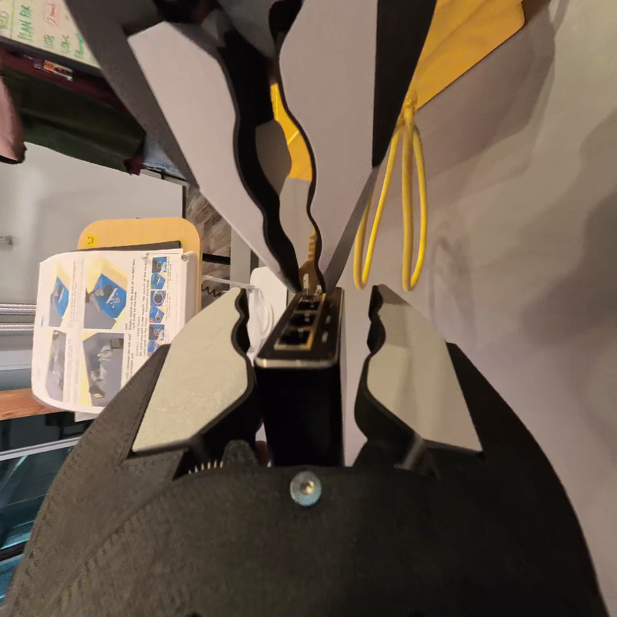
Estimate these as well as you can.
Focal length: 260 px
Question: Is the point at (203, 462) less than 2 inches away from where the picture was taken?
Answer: No

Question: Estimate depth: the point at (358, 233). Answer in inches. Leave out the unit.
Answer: 9.4

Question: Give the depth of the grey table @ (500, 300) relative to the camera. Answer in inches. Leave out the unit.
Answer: 8.8

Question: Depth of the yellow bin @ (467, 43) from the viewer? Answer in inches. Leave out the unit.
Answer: 8.8

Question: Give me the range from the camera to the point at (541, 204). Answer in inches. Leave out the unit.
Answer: 8.0

